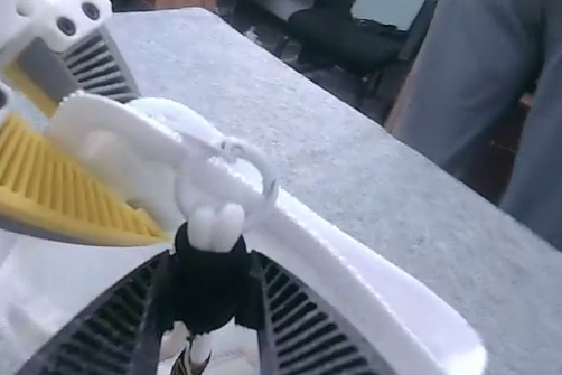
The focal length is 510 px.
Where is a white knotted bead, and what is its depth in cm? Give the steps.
Location: (217, 226)
Opposite edges: (187, 227), (243, 227)
Apparent span = 243 - 187 = 56 px
Actual span ≈ 1.4 cm
Distance from the camera = focal length * actual span / apparent span = 510 * 1.4 / 56 = 12.8 cm
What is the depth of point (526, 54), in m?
0.781
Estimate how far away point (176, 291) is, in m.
0.124
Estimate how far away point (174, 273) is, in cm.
12.4
